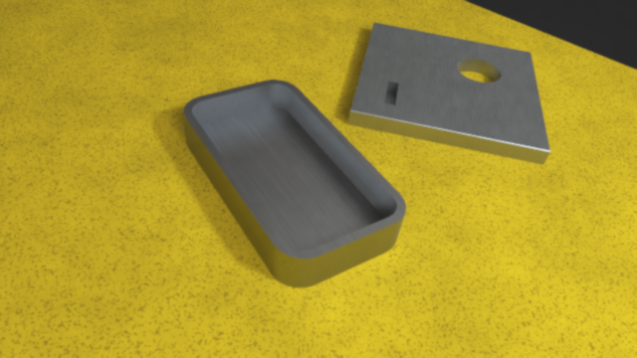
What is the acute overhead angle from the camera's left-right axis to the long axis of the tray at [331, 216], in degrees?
58
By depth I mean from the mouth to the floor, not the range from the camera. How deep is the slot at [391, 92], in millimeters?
13
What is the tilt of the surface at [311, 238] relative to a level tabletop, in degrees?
0
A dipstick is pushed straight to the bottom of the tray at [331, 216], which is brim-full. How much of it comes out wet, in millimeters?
23
